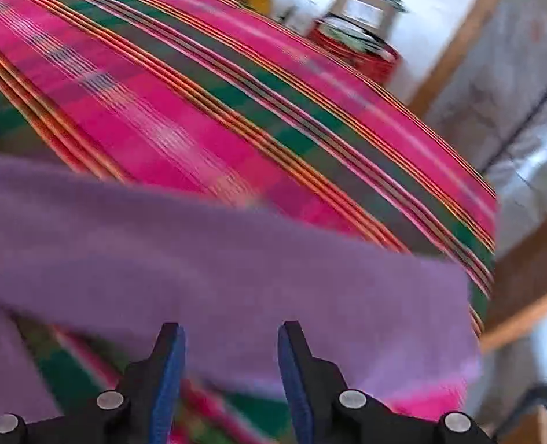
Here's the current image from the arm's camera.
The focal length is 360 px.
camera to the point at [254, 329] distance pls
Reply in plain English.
Somewhere near 0.175 m.
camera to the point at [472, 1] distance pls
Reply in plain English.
Somewhere near 0.923 m.
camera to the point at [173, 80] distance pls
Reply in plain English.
Somewhere near 0.318 m.
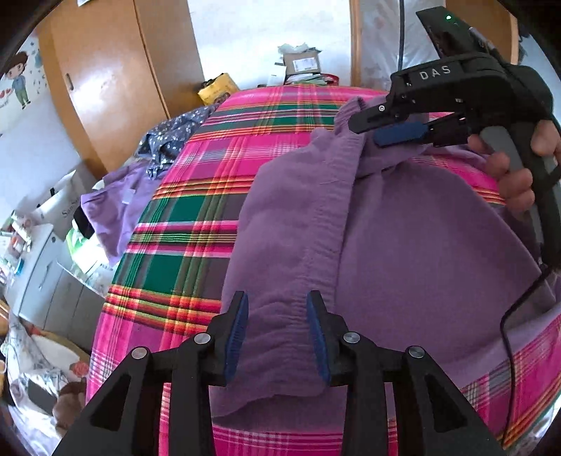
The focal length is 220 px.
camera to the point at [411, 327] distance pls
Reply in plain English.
Somewhere near 0.115 m.
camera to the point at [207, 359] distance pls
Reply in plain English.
Somewhere near 0.071 m.
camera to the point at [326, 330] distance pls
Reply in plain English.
Somewhere near 0.086 m.
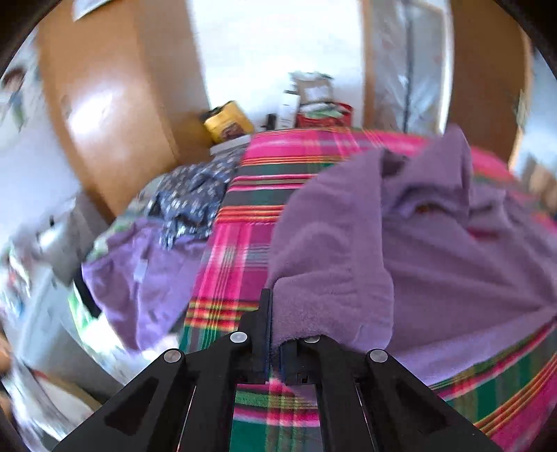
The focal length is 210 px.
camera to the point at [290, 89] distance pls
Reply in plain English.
Somewhere near 0.981 m.
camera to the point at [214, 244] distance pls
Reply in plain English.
Somewhere near 0.239 m.
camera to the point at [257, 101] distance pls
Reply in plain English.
Somewhere near 1.111 m.
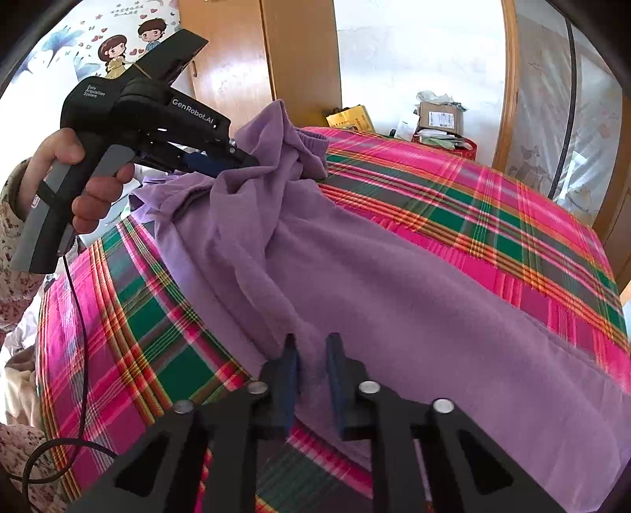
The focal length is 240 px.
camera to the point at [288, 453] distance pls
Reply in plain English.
Somewhere near 0.106 m.
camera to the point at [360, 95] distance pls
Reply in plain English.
Somewhere near 1.130 m.
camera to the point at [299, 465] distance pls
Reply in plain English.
Somewhere near 0.101 m.
